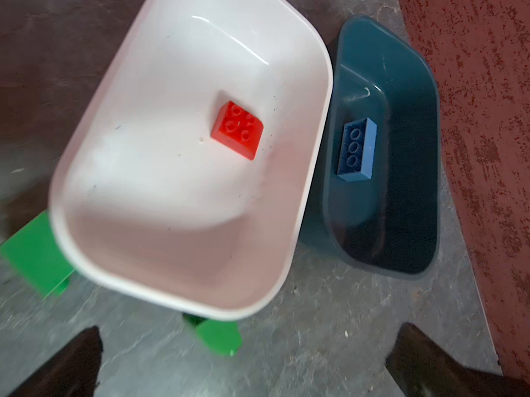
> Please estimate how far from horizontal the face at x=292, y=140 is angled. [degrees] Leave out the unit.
81
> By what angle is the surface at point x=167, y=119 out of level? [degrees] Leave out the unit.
1
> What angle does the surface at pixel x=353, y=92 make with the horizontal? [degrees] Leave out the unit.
5
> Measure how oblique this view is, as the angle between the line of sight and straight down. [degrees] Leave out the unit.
32
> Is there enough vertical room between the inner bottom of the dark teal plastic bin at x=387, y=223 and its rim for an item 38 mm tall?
yes
